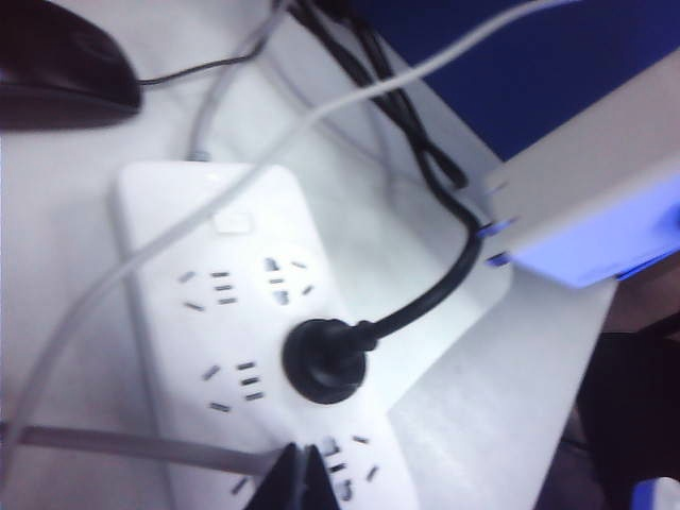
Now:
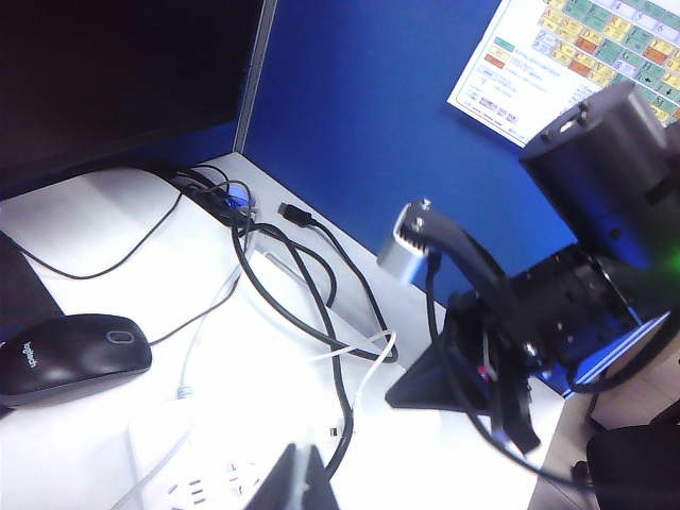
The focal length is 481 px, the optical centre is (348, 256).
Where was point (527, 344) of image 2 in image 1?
out of view
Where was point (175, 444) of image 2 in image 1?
[190, 217]
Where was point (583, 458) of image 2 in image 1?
hidden
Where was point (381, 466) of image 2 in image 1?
[449, 307]
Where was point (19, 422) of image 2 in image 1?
out of view
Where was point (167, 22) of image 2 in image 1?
out of view
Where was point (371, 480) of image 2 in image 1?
[437, 320]
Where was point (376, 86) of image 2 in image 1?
out of view
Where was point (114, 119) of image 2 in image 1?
out of view
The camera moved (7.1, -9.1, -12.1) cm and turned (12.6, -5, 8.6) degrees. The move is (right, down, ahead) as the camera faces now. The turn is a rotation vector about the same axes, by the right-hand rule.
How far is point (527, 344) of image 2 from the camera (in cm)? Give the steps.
In image 1: out of view, so can't triangulate
Estimated depth: about 26.2 cm
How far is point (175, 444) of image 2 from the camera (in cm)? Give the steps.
In image 1: (190, 217)
Lens distortion: small
Corrected for the turn = (190, 217) rotated by (-12.6, 5, -8.6) degrees = (238, 343)
Parallax in y = 343 - 444 = -101 px
Pixels from centre = 343 - 256 = 87 px
Depth = (focal length * move down - pixels from centre * move ahead) / parallax = (481 * (-9.1) - 87 * (-12.1)) / (-101) = (-4377.1 - (-1052.7)) / (-101) = -3324.4 / (-101) = 32.9 cm
